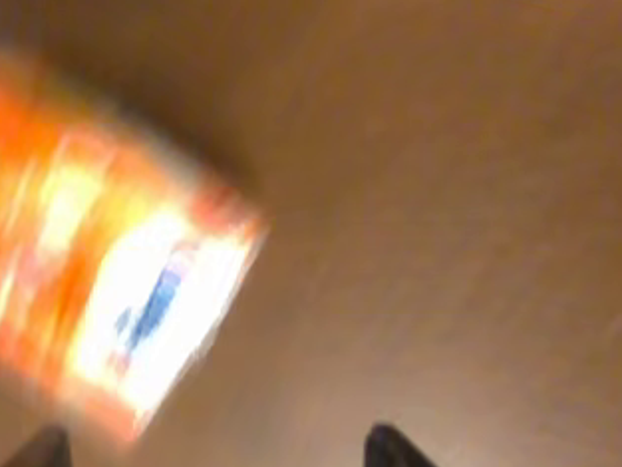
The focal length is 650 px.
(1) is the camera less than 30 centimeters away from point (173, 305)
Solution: yes
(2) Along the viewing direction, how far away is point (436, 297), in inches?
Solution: 6.8 inches
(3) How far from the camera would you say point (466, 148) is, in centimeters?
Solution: 16.6 centimeters
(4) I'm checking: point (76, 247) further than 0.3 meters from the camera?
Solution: no
